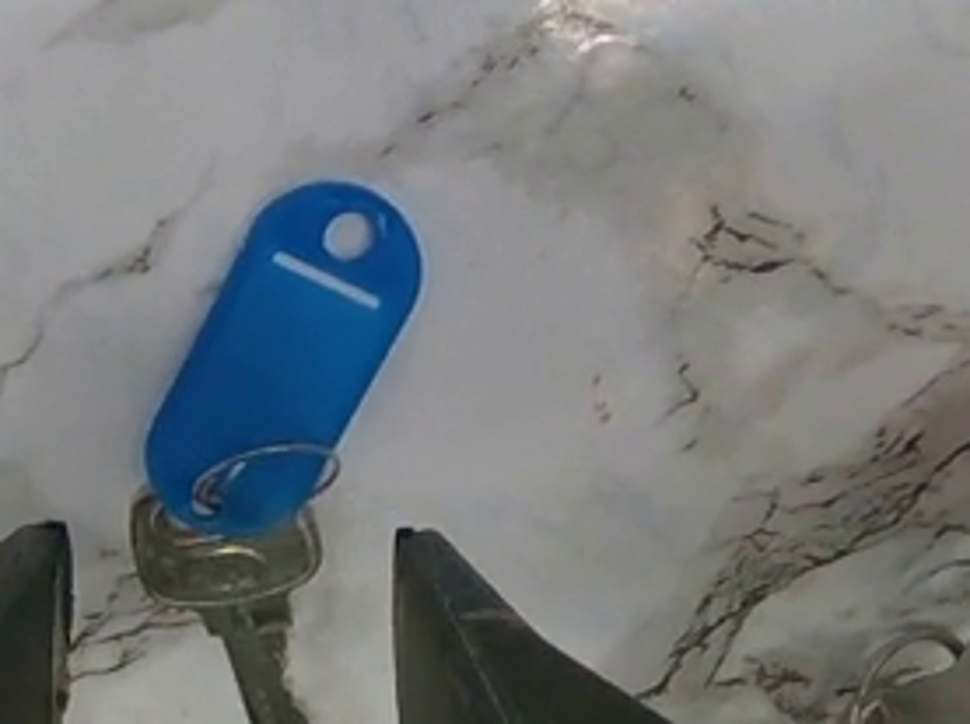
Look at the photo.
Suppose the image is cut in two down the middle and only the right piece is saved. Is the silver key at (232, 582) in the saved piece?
no
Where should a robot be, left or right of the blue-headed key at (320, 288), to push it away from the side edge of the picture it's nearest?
left
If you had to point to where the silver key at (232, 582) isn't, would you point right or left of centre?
right
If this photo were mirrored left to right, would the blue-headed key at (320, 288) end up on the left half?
no
